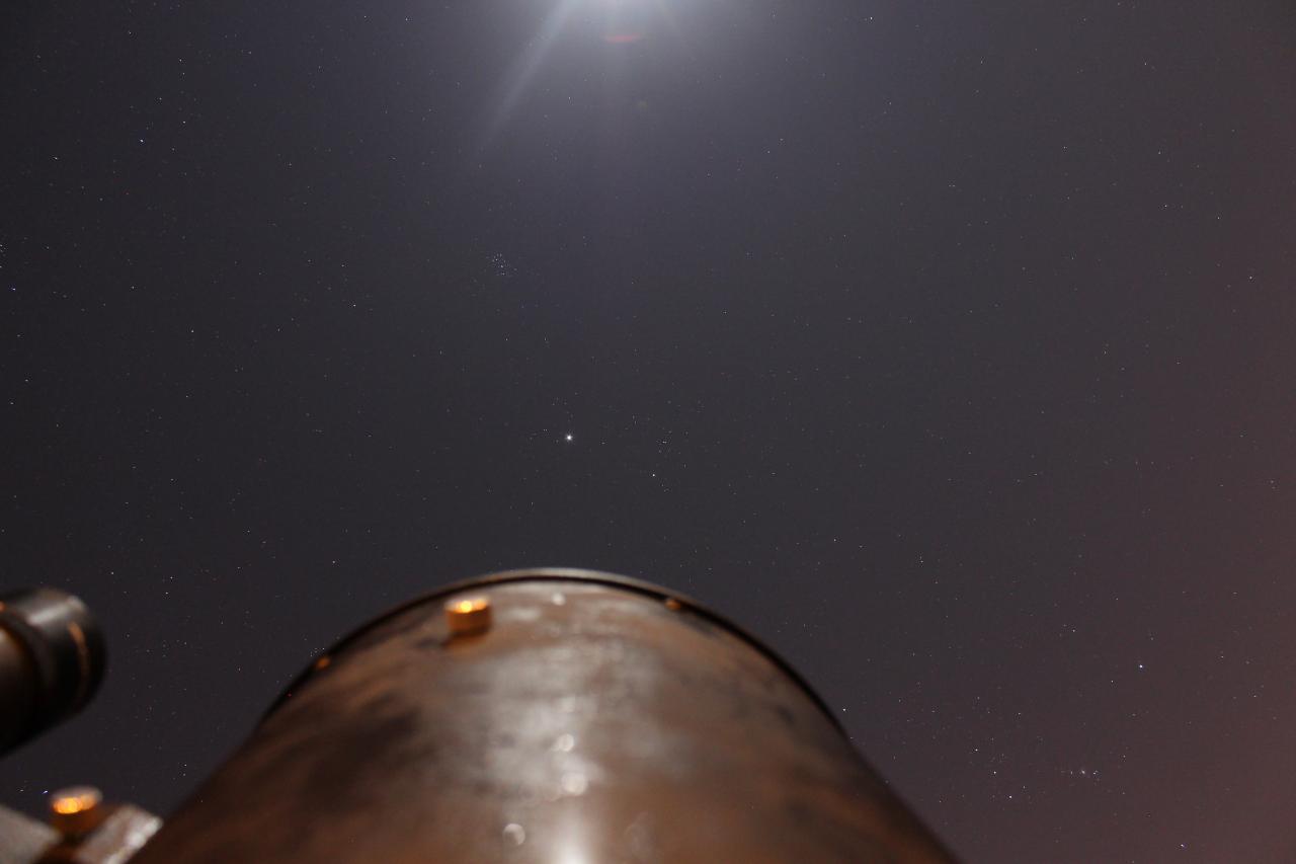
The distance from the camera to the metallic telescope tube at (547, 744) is 28.5 cm.
